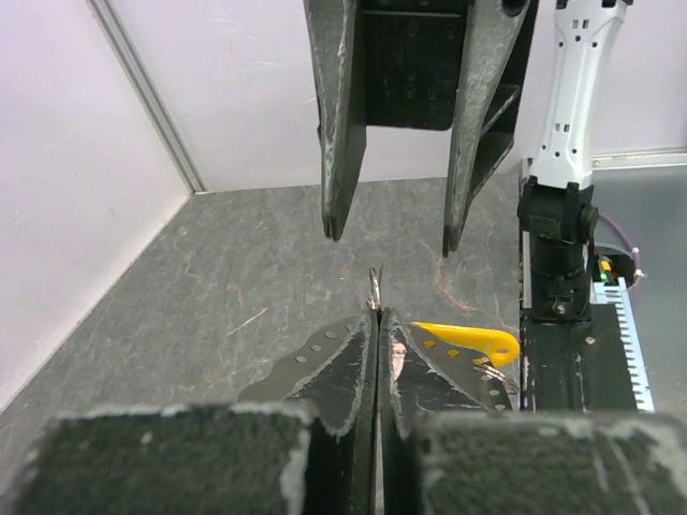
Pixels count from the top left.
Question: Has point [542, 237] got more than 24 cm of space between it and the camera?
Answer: yes

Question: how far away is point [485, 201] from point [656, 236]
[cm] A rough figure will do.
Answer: approx 27 cm

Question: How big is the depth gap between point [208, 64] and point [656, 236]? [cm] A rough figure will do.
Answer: 29 cm.

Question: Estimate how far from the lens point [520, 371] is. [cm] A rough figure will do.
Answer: It's 52 cm away.

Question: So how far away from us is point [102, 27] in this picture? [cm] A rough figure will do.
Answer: Approximately 90 cm.

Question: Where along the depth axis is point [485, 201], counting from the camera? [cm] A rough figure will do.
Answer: The camera is 78 cm from point [485, 201].

